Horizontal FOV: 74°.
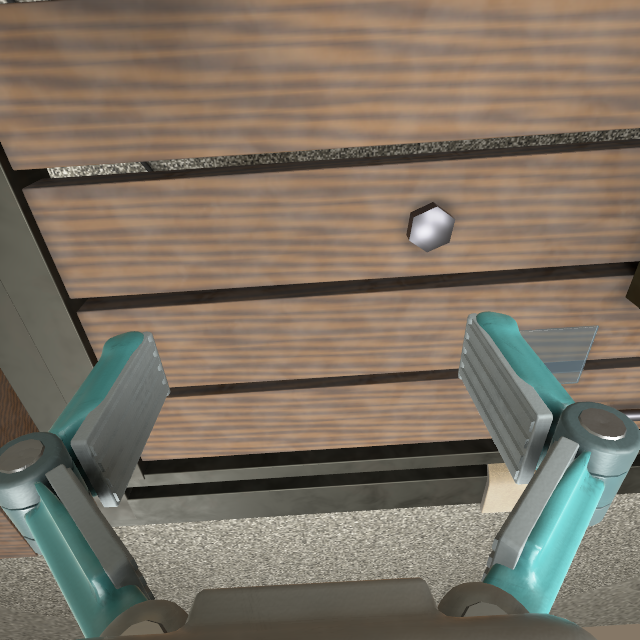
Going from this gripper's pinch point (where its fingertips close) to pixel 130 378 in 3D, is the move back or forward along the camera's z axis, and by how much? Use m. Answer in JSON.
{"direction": "back", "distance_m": 0.023}

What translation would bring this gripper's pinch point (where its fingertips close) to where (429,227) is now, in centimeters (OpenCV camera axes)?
(11.9, -10.8, 31.0)

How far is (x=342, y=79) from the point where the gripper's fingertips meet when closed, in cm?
34.2

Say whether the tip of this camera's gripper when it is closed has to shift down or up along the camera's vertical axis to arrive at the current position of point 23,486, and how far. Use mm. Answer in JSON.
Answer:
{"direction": "down", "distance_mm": 23}

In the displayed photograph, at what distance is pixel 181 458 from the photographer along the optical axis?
26.27 inches

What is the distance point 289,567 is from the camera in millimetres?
2514

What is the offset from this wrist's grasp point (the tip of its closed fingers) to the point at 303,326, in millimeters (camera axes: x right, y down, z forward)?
(-18, -2, 400)

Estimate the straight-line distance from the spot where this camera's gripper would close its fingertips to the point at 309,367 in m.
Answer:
0.44

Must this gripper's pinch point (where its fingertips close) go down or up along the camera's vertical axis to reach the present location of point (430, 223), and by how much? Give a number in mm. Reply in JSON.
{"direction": "up", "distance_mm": 112}

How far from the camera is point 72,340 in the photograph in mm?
522

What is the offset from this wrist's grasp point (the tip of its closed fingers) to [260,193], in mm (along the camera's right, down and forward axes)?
(-60, -143, 306)

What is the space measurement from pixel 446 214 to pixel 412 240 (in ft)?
0.14

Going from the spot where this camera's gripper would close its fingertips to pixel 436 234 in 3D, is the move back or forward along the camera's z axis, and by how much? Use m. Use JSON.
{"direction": "forward", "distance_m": 0.314}

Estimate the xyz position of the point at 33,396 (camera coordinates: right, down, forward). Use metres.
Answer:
(-0.408, 0.109, 0.599)

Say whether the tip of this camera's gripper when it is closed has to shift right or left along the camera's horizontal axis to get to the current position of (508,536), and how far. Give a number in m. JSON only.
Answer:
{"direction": "right", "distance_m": 0.034}

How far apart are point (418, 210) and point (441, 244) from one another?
45mm

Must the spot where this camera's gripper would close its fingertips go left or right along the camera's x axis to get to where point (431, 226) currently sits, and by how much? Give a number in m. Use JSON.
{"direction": "right", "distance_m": 0.120}

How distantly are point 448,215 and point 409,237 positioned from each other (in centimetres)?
4.6

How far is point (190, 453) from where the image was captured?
26.03 inches

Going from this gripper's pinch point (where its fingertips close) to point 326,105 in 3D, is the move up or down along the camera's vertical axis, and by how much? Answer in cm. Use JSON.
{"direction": "up", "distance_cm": 21.3}
